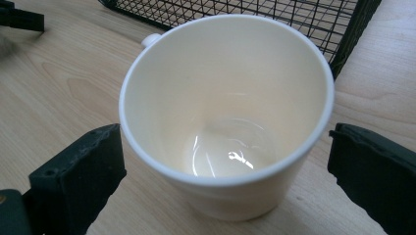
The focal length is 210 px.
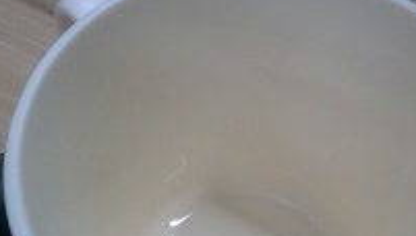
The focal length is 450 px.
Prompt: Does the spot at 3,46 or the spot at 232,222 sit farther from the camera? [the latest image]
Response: The spot at 3,46.

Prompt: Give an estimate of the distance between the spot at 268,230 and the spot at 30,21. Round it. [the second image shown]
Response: 19 centimetres.

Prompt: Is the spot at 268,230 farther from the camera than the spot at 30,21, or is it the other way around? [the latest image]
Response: The spot at 30,21.

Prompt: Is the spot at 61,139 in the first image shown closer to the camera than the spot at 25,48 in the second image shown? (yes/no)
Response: Yes.

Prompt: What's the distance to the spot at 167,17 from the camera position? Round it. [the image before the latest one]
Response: 27 centimetres.

